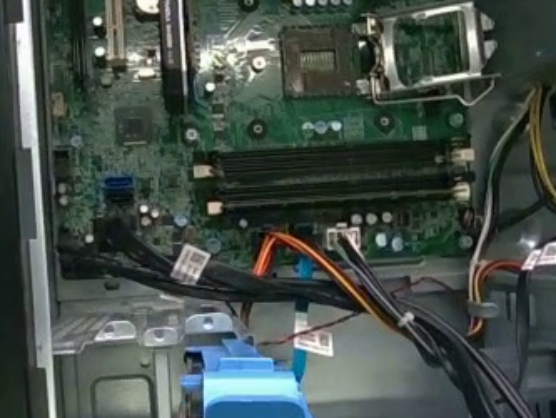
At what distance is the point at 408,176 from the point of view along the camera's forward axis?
1.304ft

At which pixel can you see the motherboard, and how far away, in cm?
(303, 74), 40.1 cm

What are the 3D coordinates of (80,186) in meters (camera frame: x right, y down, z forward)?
(-0.115, -0.013, 0.378)

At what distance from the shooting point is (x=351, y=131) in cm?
40.3

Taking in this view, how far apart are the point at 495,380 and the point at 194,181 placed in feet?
0.62

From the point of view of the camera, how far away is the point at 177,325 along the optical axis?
0.823 ft

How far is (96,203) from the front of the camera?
37.7 centimetres

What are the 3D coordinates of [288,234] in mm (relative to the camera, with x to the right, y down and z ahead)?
(5, 15, 380)

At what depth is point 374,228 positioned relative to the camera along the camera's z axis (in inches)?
15.62

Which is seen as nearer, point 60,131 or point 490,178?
point 60,131

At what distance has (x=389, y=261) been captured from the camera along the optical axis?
1.319 feet

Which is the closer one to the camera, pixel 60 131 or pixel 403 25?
pixel 60 131

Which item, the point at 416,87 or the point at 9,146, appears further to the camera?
the point at 416,87

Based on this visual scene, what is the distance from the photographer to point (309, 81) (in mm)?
400

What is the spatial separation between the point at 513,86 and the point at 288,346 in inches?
7.83

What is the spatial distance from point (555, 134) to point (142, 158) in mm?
253

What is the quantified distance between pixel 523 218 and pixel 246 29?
20.2cm

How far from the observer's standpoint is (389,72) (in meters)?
0.40
